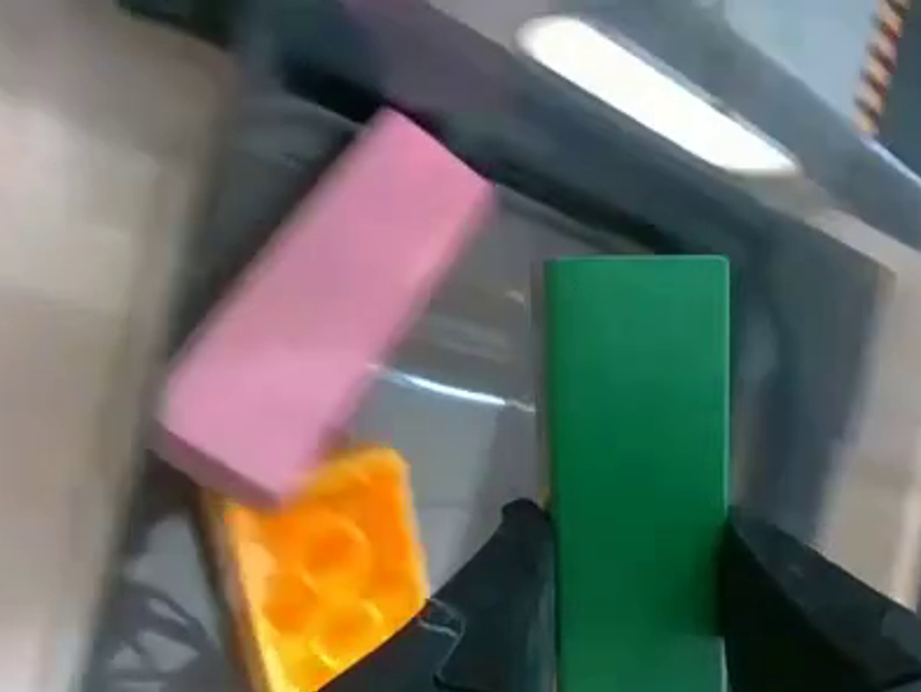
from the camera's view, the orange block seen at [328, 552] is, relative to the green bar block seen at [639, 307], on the left.
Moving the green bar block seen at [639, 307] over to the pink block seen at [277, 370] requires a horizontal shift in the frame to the left.
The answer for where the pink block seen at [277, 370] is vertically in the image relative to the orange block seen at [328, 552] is up.
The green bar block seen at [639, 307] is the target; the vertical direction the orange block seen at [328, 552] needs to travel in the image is up.
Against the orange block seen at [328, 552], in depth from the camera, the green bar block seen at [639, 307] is closer.
